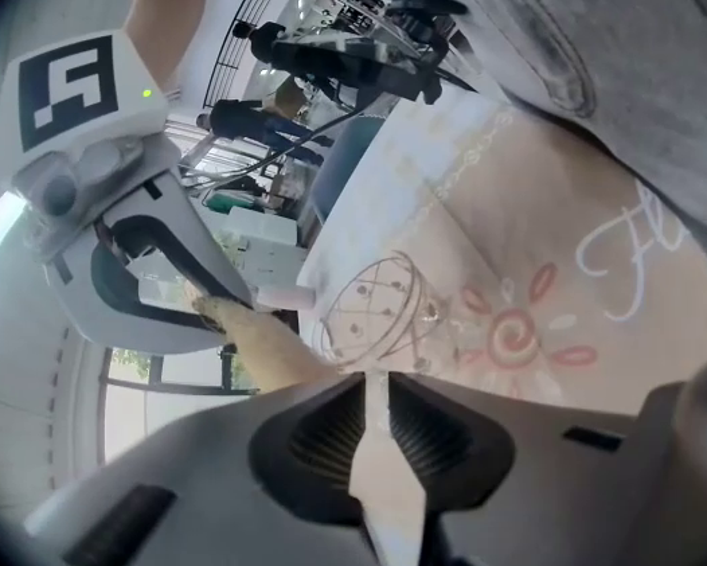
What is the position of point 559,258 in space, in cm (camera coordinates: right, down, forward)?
(14.6, -1.6, 10.2)

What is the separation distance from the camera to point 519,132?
12.5 centimetres

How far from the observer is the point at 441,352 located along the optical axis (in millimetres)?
194

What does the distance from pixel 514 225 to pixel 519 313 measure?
0.246ft

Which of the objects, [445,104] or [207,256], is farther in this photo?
[445,104]

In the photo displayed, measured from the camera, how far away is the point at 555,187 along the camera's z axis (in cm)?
10.2

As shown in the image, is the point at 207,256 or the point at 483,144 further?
the point at 483,144

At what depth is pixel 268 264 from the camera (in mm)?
2394

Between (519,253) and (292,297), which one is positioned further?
(292,297)

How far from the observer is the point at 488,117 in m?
0.153

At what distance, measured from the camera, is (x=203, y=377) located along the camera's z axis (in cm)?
195.8

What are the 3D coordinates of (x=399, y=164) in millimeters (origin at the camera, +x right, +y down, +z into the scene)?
(74, -197, 300)

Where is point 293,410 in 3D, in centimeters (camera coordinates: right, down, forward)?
(-2.0, 4.2, 6.1)

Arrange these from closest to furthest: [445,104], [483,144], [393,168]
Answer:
[483,144]
[445,104]
[393,168]

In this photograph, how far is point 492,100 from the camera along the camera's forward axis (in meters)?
0.146

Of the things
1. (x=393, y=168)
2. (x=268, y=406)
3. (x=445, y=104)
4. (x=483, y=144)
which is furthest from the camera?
(x=393, y=168)

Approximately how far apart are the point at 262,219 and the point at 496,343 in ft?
10.378

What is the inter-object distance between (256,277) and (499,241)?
2.417 meters

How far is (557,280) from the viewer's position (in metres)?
0.103

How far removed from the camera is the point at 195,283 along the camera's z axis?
11.3 centimetres

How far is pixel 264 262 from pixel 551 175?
2597 millimetres

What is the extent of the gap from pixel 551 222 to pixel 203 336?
24.6 cm

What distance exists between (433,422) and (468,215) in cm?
18.8
